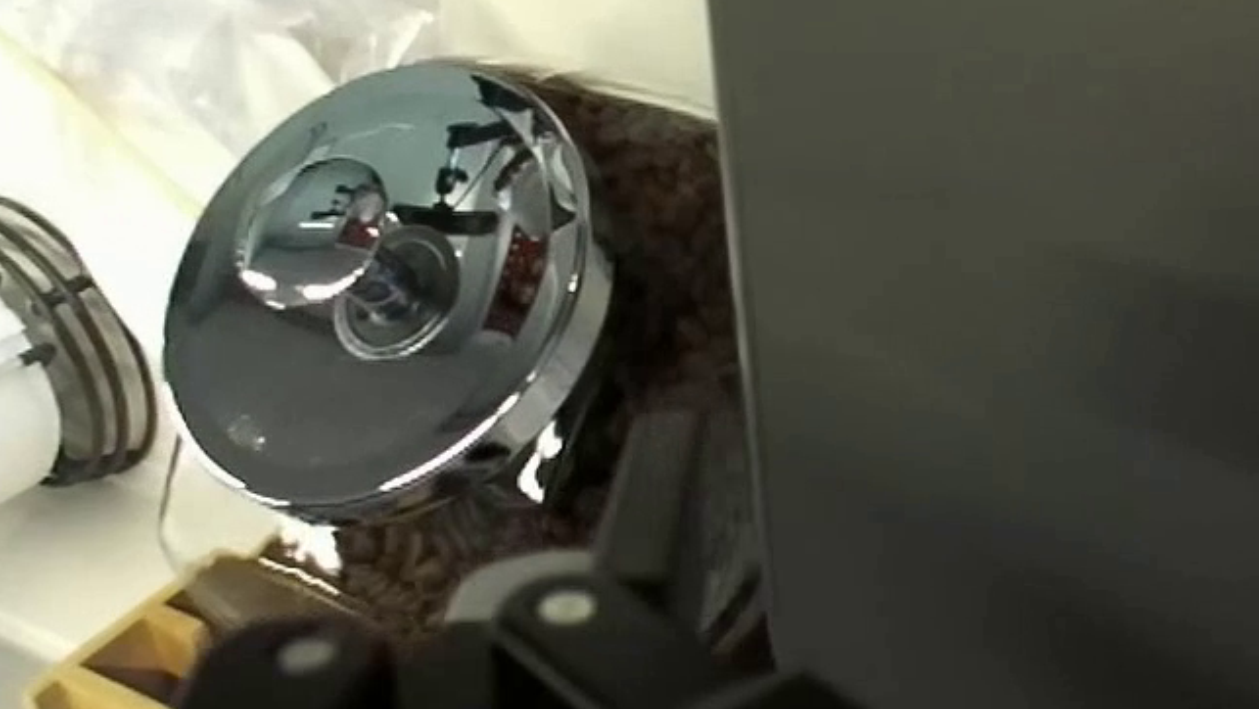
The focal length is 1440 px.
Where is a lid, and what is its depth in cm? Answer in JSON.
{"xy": [390, 286], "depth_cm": 36.6}
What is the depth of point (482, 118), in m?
0.384
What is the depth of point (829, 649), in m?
0.216
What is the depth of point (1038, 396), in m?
0.177
